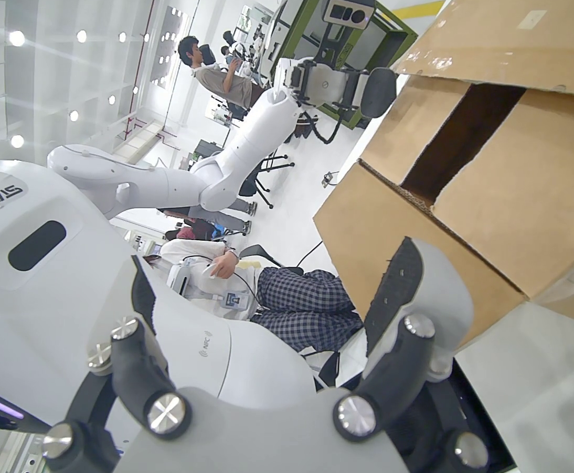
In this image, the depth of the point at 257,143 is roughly 53.6 centimeters.
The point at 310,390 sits 41.1 centimeters from the camera.
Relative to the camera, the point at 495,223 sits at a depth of 19.7 centimeters.
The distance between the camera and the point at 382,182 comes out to 33.7 centimeters.
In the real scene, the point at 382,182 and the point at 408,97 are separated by 12.5 centimeters, point to point.
